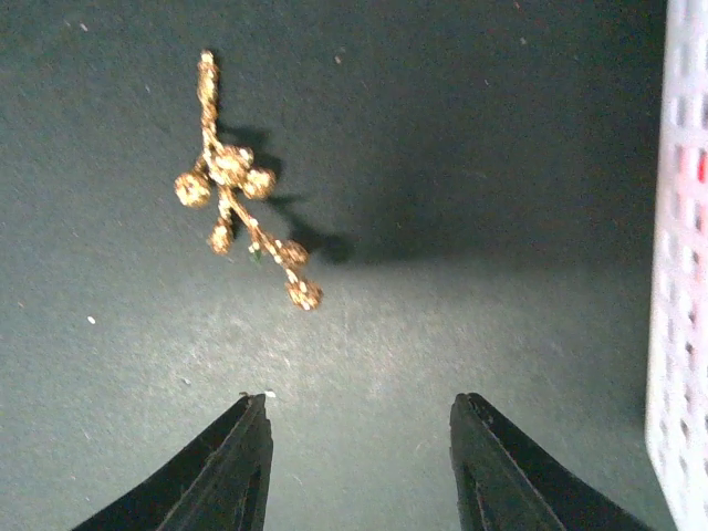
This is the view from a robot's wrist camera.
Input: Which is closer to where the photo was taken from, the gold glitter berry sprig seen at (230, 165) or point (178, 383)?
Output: the gold glitter berry sprig seen at (230, 165)
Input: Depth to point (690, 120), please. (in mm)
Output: approximately 101 millimeters
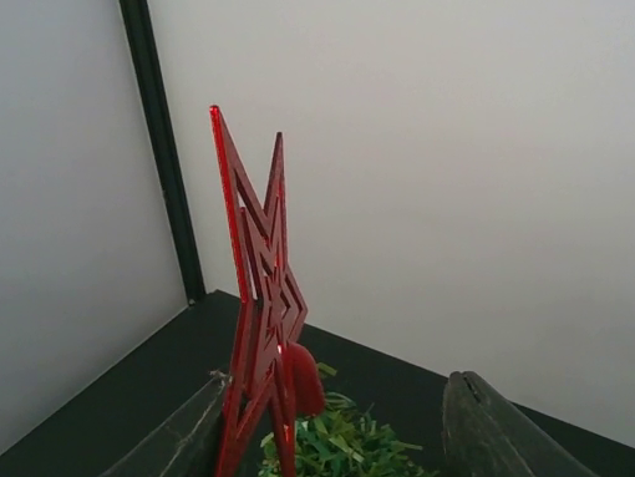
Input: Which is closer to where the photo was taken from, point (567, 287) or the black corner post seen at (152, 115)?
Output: point (567, 287)
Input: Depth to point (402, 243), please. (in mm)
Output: approximately 681 millimeters
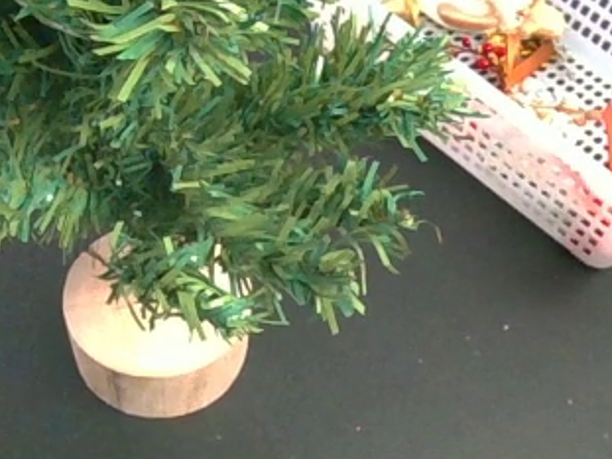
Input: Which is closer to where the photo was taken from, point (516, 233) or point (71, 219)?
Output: point (71, 219)
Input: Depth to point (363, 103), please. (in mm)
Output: approximately 232 millimeters
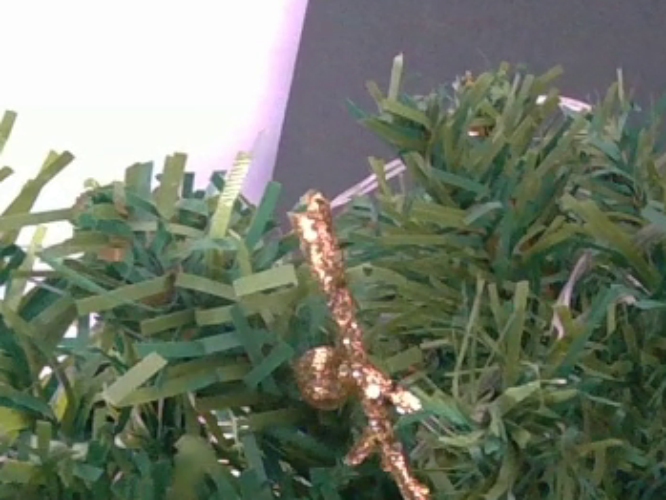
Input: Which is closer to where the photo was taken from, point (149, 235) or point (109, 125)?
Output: point (149, 235)
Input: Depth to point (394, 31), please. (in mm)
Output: approximately 624 millimeters
